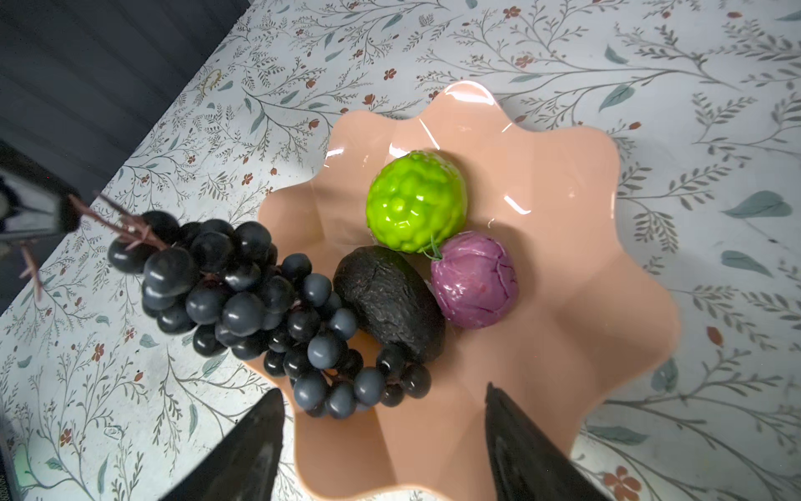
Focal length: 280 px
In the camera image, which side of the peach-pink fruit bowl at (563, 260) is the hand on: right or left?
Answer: Left.
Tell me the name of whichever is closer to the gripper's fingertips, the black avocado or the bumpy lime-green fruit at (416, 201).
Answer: The black avocado.
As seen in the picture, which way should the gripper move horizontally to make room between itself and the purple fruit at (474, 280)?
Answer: Left.
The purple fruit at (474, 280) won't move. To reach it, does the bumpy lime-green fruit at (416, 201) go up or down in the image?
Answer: Down.
